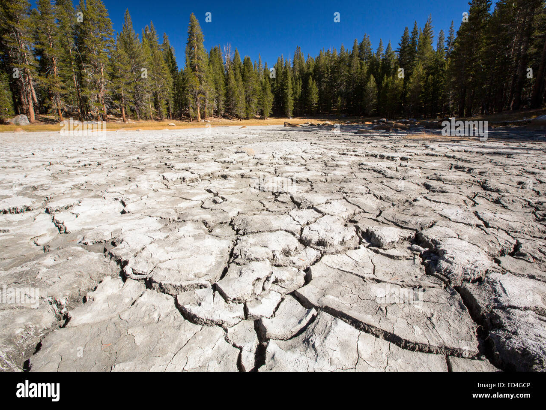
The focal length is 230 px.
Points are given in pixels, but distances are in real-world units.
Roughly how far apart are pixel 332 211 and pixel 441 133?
1324 cm

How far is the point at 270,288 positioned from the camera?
5.32ft

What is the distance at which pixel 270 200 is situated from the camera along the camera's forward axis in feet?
10.5

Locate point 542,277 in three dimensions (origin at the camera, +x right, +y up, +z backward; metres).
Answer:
(1.96, -0.52, -1.69)

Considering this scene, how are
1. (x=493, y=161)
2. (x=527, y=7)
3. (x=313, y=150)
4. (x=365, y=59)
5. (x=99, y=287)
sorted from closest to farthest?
1. (x=99, y=287)
2. (x=493, y=161)
3. (x=313, y=150)
4. (x=527, y=7)
5. (x=365, y=59)

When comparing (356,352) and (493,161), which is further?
(493,161)

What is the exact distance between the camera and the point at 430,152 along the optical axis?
6.54 meters

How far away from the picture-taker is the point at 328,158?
5.95 metres

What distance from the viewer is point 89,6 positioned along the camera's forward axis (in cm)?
2206

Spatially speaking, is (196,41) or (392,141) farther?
(196,41)

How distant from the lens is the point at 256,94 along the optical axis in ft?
140

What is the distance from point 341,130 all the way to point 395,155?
1087 centimetres

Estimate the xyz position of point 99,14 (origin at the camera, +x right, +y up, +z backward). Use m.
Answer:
(-17.14, 18.80, -22.91)

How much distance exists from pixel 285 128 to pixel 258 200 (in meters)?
18.3

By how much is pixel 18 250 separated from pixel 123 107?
30.4m

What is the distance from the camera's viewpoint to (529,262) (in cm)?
186

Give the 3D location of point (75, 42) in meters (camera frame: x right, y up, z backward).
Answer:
(-23.89, 19.70, -28.12)

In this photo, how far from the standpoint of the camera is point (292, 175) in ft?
14.4

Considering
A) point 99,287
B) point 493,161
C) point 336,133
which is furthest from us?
point 336,133

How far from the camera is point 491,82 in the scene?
22.2m

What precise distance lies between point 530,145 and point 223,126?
25853 millimetres

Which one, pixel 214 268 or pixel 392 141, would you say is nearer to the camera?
pixel 214 268

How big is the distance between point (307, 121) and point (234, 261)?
41022mm
